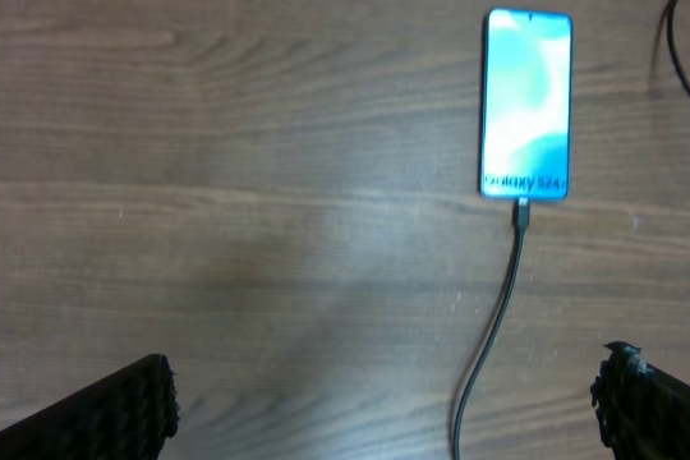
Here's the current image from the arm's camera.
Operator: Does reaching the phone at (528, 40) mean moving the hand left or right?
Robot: It's right for the phone at (528, 40).
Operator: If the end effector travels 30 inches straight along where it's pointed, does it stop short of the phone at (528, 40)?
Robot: no
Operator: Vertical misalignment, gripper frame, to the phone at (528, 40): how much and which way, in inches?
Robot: Approximately 2.5 inches up.
